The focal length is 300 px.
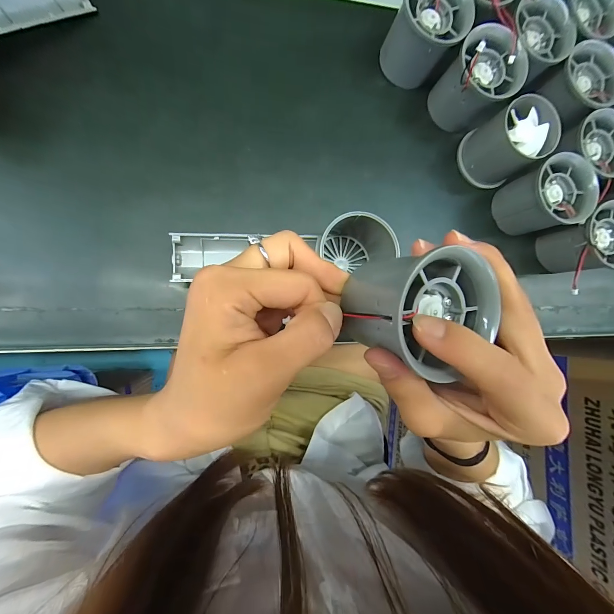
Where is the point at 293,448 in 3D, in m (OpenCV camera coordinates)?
(-0.016, 0.164, 0.344)

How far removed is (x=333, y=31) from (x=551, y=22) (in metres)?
0.176

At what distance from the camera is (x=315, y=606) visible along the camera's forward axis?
0.490 feet

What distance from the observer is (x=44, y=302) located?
0.216m

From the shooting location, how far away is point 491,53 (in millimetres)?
234

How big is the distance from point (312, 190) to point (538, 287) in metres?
0.239

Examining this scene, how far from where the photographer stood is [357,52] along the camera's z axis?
0.258 metres

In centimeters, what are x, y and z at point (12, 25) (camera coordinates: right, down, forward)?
(-19.5, -18.6, 19.6)

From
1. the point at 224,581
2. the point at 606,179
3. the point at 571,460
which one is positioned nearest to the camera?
the point at 224,581

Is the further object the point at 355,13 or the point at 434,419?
the point at 355,13

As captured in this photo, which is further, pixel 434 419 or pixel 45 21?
pixel 45 21

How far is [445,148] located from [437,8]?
0.099 meters

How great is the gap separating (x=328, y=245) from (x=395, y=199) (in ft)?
0.250

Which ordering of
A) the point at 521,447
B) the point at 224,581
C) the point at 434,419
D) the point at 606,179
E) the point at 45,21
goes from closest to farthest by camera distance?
the point at 434,419, the point at 224,581, the point at 45,21, the point at 606,179, the point at 521,447

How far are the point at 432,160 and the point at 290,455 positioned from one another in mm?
339

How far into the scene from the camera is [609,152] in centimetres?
25.1

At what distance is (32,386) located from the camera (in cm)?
24.6

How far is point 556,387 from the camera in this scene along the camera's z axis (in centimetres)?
13.4

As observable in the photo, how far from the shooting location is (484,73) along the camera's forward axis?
0.233m

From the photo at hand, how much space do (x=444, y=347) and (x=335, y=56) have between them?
272 mm

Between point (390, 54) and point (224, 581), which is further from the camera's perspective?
point (390, 54)

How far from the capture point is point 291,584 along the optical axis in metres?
0.144

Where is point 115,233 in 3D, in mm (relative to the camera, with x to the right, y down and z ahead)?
(-148, -57, 230)
